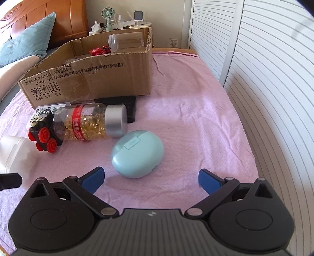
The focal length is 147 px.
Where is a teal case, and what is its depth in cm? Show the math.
Position in the image: (137, 150)
Edges: (118, 172), (156, 135)
Size in the image = sqrt((156 - 118)^2 + (172 - 135)^2) = 53 px
Real size ≈ 5.4 cm
Depth = focal length * real size / size in the image = 147 * 5.4 / 53 = 15.0 cm
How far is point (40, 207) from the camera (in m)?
0.045
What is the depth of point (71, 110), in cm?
15.6
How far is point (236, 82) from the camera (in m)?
0.459
